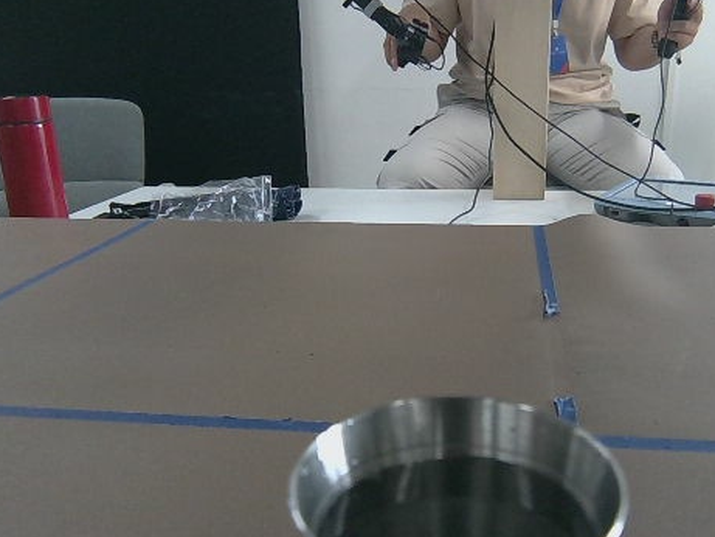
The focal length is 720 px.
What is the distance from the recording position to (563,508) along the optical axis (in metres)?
0.107

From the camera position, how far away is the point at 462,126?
1.582 m

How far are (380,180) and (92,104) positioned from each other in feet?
3.618

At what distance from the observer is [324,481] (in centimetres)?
11.4

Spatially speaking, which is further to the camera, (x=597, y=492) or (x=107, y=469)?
(x=107, y=469)

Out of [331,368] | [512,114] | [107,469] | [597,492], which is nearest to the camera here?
[597,492]

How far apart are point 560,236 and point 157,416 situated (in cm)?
41.3

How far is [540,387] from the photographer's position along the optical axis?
37.5cm

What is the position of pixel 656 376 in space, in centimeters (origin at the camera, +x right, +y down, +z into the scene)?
(16.3, 5.9, 38.1)

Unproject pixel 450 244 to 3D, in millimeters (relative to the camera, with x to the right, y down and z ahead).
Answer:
(84, -22, 648)

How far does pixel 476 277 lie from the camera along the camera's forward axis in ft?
1.817

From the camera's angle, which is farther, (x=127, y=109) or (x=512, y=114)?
(x=127, y=109)

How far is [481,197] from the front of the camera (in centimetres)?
132.6

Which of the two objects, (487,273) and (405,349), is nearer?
(405,349)

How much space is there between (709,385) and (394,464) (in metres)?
0.305

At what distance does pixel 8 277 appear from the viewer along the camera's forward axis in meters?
0.606

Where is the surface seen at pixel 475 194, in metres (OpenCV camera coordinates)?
(0.224, -0.140, 1.358)

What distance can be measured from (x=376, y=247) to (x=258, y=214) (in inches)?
17.91

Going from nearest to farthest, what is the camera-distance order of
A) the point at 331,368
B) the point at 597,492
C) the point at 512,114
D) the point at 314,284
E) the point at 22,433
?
the point at 597,492 → the point at 22,433 → the point at 331,368 → the point at 314,284 → the point at 512,114

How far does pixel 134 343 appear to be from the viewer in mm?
461

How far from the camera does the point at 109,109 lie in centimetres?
219.6

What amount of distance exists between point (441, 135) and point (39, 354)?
3.990 feet

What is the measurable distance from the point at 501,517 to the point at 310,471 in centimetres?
3.2
